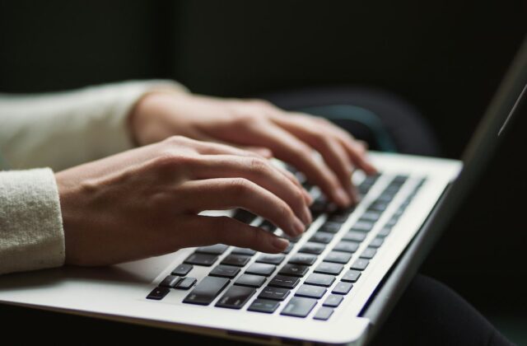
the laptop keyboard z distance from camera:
72.4 centimeters.
